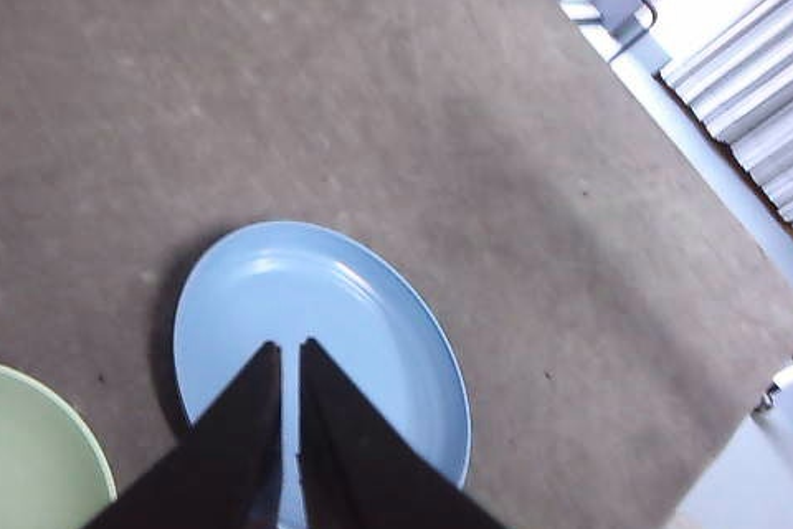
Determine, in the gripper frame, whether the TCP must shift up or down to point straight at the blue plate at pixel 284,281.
down

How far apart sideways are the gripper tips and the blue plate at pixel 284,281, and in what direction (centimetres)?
0.5 to the left

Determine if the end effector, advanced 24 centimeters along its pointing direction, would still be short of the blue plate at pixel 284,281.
Yes

